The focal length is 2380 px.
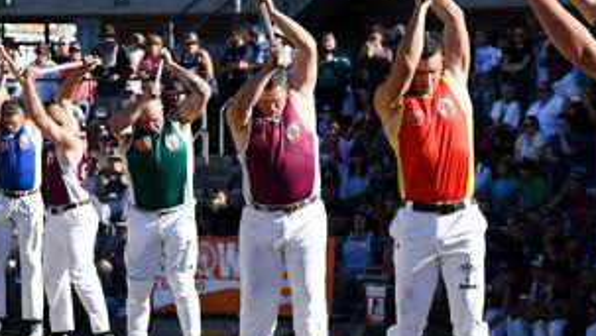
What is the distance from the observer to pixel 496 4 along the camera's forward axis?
3293cm

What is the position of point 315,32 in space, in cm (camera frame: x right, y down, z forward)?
(26, -199, 3501)

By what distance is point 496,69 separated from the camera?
3042cm

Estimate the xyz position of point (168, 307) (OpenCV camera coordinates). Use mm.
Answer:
(-1548, 1667, 28563)

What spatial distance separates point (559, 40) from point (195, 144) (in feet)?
71.4

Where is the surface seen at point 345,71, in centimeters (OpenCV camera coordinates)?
(63, -129, 3178)

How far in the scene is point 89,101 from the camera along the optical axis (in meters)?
31.1

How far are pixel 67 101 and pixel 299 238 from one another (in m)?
5.31

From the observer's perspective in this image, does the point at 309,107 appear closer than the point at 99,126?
Yes

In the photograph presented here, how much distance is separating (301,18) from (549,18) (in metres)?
23.6

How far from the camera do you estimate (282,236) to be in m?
15.3

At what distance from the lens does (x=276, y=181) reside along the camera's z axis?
50.5 ft

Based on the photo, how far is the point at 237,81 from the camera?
31.0 meters

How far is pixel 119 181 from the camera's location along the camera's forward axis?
2882cm

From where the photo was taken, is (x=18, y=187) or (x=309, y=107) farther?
(x=18, y=187)

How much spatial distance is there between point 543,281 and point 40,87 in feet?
28.5

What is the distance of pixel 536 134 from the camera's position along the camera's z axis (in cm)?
2818

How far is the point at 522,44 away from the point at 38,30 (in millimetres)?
9803

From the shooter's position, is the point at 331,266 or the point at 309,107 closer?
the point at 309,107

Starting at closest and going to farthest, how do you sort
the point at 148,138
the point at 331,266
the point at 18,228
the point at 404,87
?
the point at 404,87
the point at 148,138
the point at 18,228
the point at 331,266

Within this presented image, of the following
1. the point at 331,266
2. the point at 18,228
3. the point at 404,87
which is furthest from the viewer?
the point at 331,266

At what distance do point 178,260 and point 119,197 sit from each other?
11238 mm

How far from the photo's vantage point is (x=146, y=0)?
3509 cm
